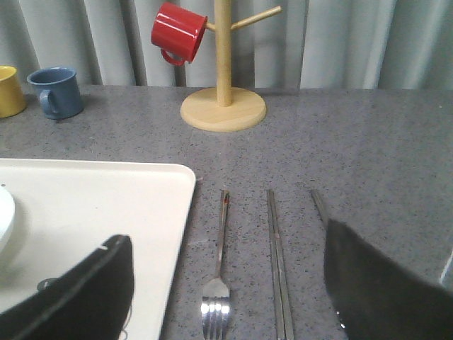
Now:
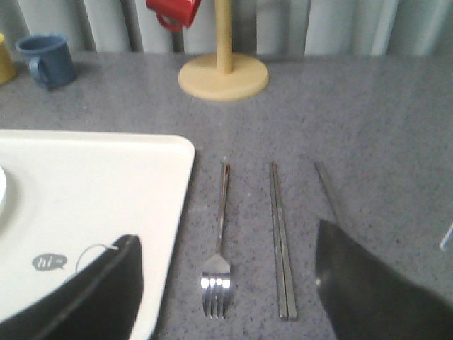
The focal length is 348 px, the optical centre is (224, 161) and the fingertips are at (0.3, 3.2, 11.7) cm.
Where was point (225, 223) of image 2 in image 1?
[224, 248]
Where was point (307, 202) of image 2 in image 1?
[303, 229]
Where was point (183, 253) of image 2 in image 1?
[184, 278]
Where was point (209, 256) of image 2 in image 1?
[209, 280]
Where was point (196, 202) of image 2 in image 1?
[196, 228]
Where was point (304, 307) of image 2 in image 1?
[300, 330]
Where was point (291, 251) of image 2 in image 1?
[288, 275]
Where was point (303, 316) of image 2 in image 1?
[300, 339]
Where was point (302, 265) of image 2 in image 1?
[299, 290]
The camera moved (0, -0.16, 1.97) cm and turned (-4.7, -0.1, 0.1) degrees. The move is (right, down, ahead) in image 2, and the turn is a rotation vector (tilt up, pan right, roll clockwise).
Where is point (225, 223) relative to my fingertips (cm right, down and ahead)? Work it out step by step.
In image 1: (224, 248)
Lens distortion: small
With the camera's turn undone = (224, 248) rotated by (4.7, 0.1, -0.1) degrees = (225, 218)
Parallax in y = 218 - 223 = -5 px, too small to triangulate
Depth by eye: about 35.0 cm
Right of the camera = (x - centre x) * depth / focal length = (225 - 224) * 35.0 / 348 = 0.1 cm
Down from the camera = (y - centre y) * depth / focal length = (223 - 161) * 35.0 / 348 = 6.2 cm
Offset = (right, down, depth) - fingertips = (0.1, 6.2, 35.0) - (0.3, 3.2, 11.7) = (-0.2, 3.0, 23.3) cm
Is that point where the fingertips would close? no
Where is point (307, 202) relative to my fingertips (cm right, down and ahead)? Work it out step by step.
In image 1: (303, 229)
Lens distortion: small
With the camera's turn undone = (303, 229) rotated by (4.7, 0.1, -0.1) degrees = (303, 200)
Parallax in x = 303 - 307 = -4 px, too small to triangulate
Depth by eye: about 36.7 cm
Right of the camera = (x - centre x) * depth / focal length = (307 - 224) * 36.7 / 348 = 8.8 cm
Down from the camera = (y - centre y) * depth / focal length = (202 - 161) * 36.7 / 348 = 4.3 cm
Offset = (right, down, depth) - fingertips = (8.8, 4.3, 36.7) - (0.3, 3.2, 11.7) = (8.5, 1.1, 25.0) cm
Is that point where the fingertips would close? no
